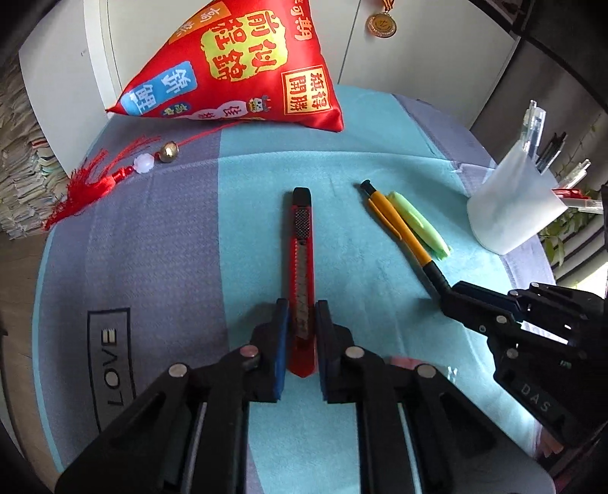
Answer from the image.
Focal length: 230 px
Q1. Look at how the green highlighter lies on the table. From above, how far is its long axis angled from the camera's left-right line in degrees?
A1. roughly 48°

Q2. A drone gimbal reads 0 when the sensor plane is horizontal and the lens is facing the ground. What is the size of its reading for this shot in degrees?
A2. roughly 29°

